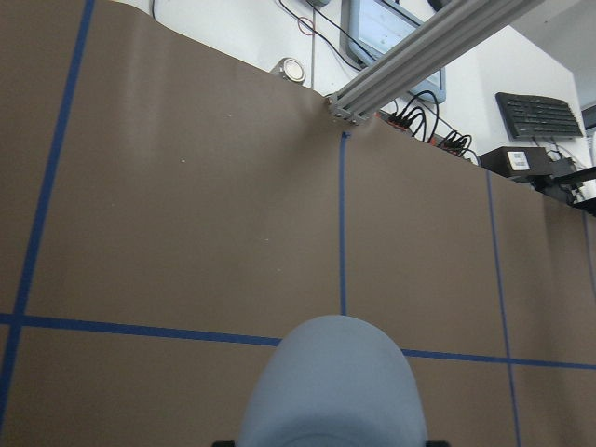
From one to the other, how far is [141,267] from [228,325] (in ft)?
0.415

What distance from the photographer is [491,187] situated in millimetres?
936

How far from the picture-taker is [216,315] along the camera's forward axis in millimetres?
528

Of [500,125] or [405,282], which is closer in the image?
[405,282]

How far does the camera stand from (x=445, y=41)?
1.778 feet

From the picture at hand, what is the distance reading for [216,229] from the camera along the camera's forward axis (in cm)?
55.6

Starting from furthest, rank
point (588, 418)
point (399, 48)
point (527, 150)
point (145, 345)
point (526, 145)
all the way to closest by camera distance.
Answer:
point (526, 145) > point (527, 150) > point (588, 418) > point (399, 48) > point (145, 345)

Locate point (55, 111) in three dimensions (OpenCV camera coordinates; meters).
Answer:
(-0.272, -0.128, 0.484)

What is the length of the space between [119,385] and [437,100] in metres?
0.919

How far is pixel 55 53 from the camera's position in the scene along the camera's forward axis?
0.498 metres

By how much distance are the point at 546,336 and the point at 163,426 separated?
800 millimetres

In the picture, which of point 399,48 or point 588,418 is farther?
point 588,418

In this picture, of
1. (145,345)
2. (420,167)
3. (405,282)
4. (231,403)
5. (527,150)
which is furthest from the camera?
(527,150)

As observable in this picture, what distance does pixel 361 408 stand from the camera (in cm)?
14.2

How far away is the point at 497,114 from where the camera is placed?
123.4 centimetres

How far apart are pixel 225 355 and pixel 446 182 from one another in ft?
1.831

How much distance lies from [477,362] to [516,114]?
0.821 m

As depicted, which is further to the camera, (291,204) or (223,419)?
(291,204)

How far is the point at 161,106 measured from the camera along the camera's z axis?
556 millimetres

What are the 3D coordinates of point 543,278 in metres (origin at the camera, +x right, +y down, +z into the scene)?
(0.544, 0.119, 0.958)

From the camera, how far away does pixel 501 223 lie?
3.024 feet

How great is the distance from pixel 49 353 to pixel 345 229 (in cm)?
42.2

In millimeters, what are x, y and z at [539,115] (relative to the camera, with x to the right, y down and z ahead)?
(752, -343, 1342)
